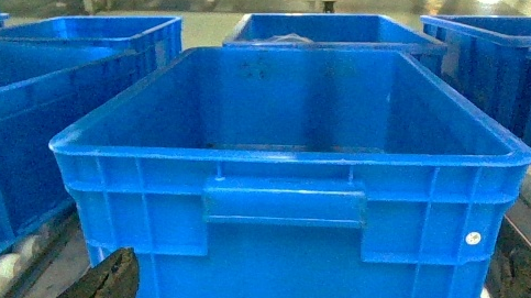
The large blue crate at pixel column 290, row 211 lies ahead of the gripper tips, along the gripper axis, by 146 mm.
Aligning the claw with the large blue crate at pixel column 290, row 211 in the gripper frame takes 2 mm to the left and 91 mm down.
